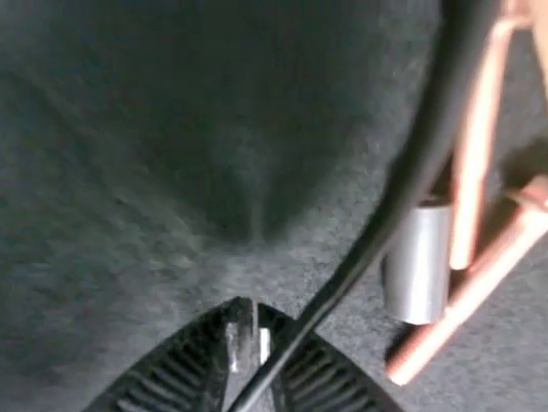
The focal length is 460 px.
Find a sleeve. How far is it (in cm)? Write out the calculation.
Location: (416, 262)
Edge pixels: (383, 258), (448, 261)
Size in the image = sqrt((448 - 383)**2 + (261 - 258)**2) = 65 px
True size ~ 1.8 cm
Distance = focal length * true size / size in the image = 460 * 1.8 / 65 = 12.7 cm
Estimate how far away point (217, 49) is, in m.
0.12
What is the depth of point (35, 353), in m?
0.14
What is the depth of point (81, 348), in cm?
14.1
